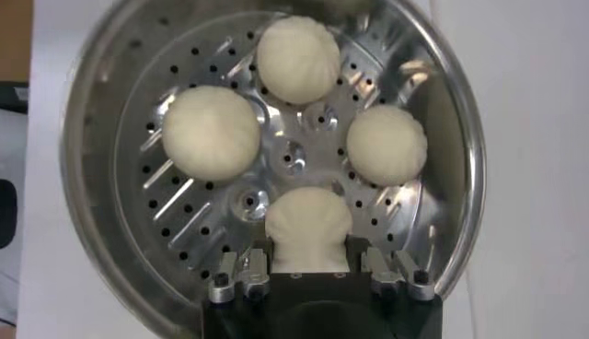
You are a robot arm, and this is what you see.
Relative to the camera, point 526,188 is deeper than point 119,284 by 336 mm.
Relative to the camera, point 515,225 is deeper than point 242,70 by 206 mm.
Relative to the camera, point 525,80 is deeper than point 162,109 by 278 mm.
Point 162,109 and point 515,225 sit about 539 mm from each other.
